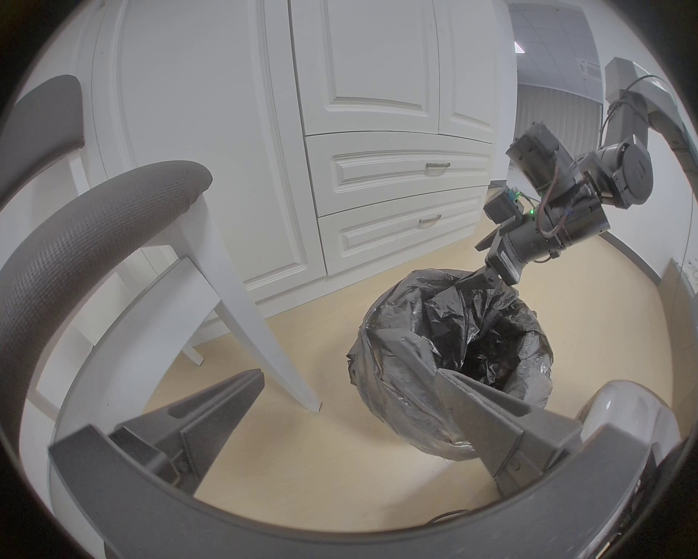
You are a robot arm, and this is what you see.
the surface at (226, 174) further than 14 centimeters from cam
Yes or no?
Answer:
yes
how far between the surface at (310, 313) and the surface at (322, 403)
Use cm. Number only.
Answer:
26.4
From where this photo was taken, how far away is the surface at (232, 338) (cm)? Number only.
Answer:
50.1
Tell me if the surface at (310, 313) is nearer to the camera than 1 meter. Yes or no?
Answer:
yes
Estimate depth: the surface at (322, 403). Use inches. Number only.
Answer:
14.2
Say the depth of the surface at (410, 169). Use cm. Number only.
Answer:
46.5
